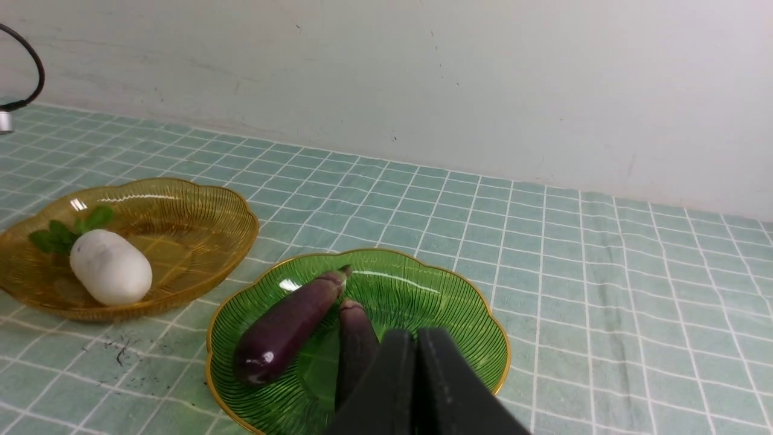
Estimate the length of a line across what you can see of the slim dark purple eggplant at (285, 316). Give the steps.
True span ≈ 4.2 cm
Endpoints: (272, 306), (310, 335)
Apparent span = √((310 − 272)² + (335 − 306)²) = 48 px
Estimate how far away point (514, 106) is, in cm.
76.2
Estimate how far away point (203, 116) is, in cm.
91.0
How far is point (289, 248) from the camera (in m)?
0.628
